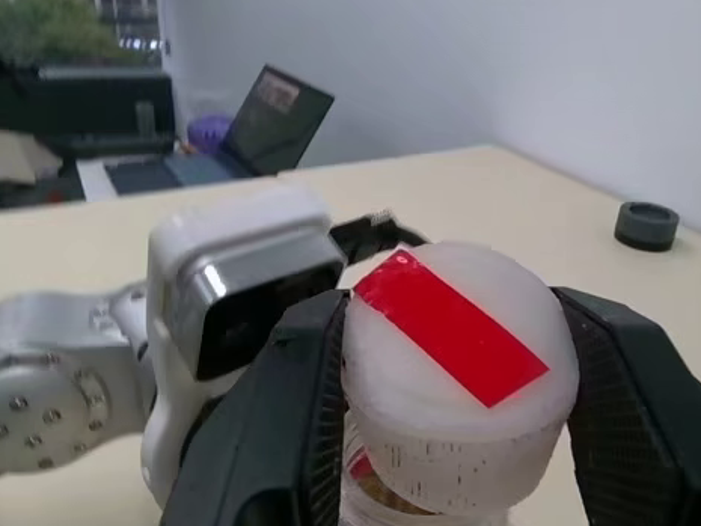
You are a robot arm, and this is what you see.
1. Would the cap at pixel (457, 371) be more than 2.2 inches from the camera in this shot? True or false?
True.
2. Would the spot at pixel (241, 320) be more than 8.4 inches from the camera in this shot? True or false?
False.
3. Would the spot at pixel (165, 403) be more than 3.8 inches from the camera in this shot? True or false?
True.
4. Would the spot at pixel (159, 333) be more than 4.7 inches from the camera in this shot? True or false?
True.
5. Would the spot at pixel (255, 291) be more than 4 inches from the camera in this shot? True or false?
True.
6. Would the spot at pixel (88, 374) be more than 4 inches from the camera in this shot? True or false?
True.
